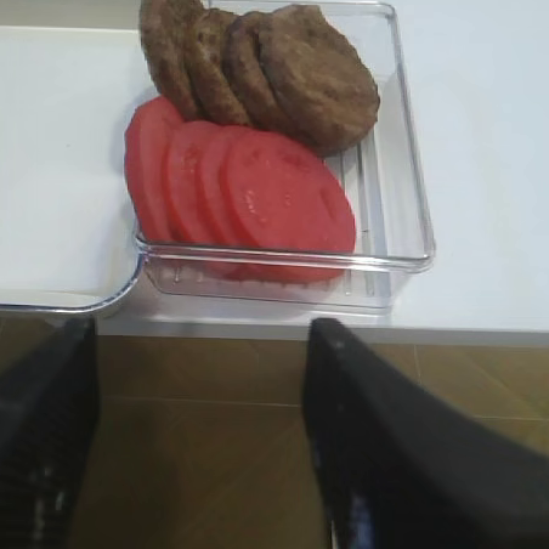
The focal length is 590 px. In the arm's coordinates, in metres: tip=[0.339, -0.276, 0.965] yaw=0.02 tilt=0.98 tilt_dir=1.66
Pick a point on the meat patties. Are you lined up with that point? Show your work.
Meat patties: pixel (261, 68)
Where the gripper would land, going straight down: (235, 503)
Offset right in the image: about 0.021 m
Offset up in the image: about 0.201 m
Image right, in the arm's axes = (cos(yaw), sin(yaw)) = (cos(0.02), sin(0.02)) = (1.000, 0.020)
Image up, in the arm's axes = (-sin(yaw), cos(yaw)) = (-0.020, 1.000)
Move = offset right * image right + offset up * image up = 0.021 * (1.000, 0.020) + 0.201 * (-0.020, 1.000) = (0.017, 0.201) m
Target = tip + move = (0.339, -0.276) + (0.017, 0.201) = (0.356, -0.075) m
Distance to move = sqrt(0.017^2 + 0.201^2) = 0.202 m
Lined up (within 0.02 m)? 0.202 >= 0.02, so no
